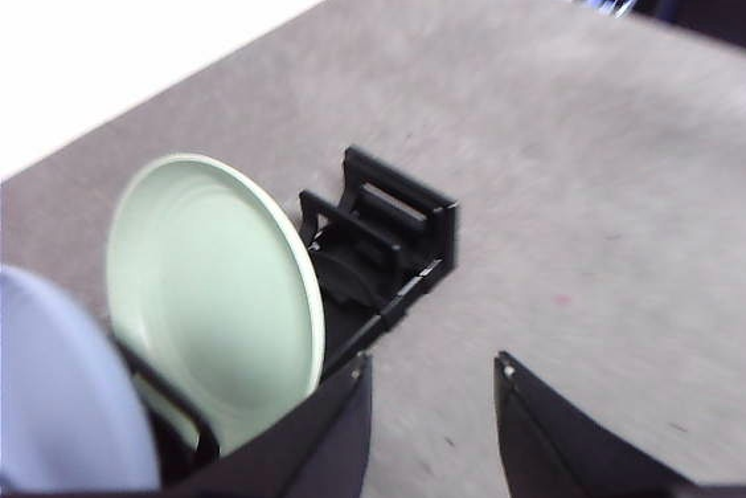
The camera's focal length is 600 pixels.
What is the distance between the camera and the pale green plate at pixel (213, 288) (centimetres)?
41.5 cm

Would you need to slide right to line up with the pale green plate?
Nope

